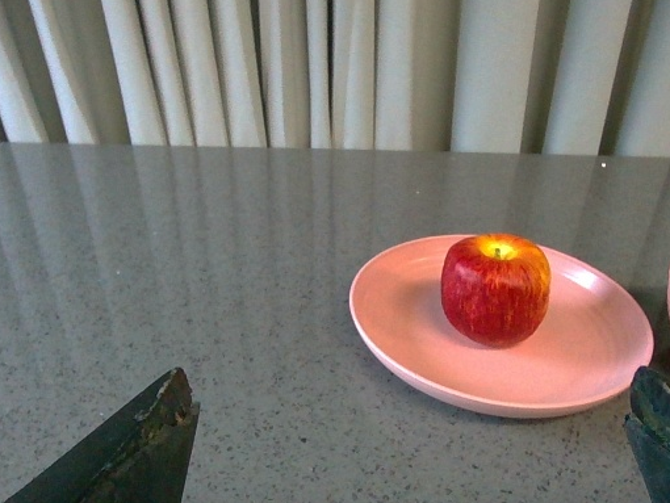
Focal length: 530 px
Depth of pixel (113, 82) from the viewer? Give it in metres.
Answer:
0.73 metres
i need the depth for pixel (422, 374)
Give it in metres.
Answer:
0.31 metres
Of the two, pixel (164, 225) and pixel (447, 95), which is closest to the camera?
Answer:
Pixel (164, 225)
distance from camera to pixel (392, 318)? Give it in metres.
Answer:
0.37 metres
